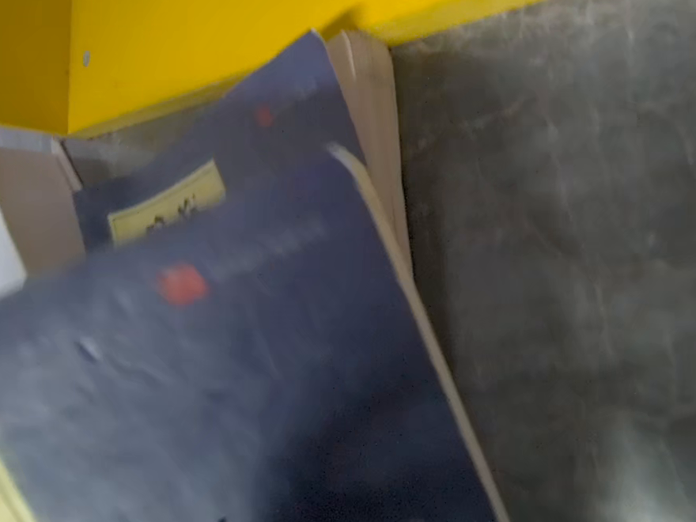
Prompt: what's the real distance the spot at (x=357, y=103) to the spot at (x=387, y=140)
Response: About 1.3 centimeters.

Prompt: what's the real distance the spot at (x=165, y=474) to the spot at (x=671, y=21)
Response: About 13.0 centimeters.

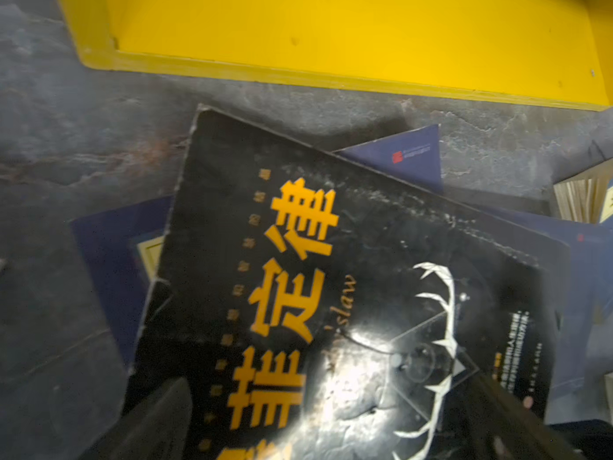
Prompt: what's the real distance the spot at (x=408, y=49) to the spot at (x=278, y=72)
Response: About 9.5 centimeters.

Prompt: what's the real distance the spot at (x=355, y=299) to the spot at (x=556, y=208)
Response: About 26.8 centimeters.

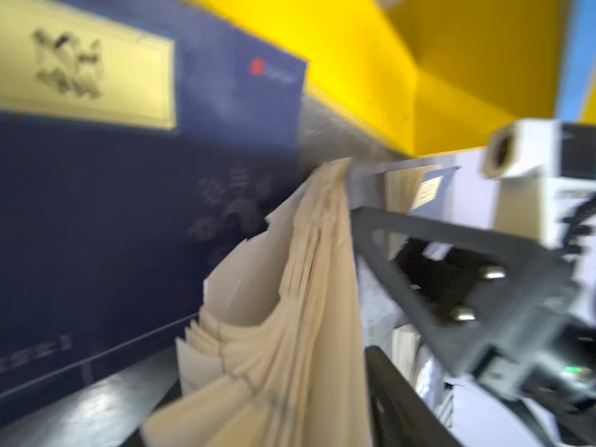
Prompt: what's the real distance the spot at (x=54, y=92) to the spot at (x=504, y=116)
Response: About 34.4 centimeters.

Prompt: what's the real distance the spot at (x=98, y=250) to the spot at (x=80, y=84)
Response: About 5.2 centimeters.

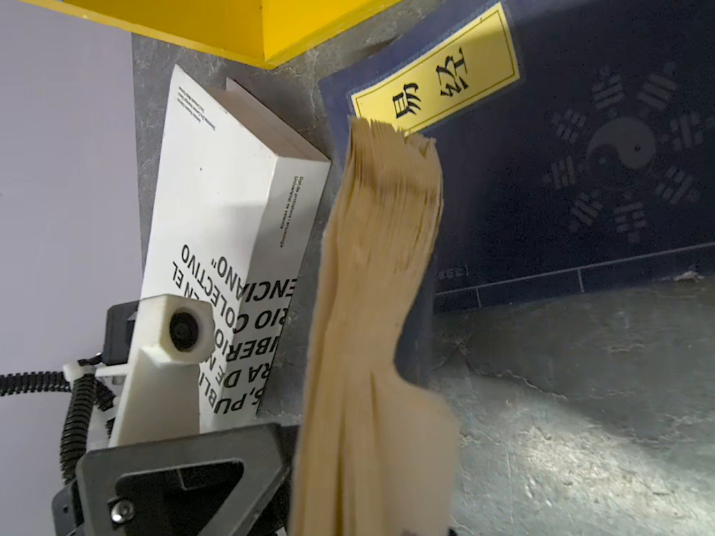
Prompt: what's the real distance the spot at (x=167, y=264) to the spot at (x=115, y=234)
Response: About 25.0 centimeters.

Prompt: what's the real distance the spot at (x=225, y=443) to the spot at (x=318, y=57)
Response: About 23.9 centimeters.

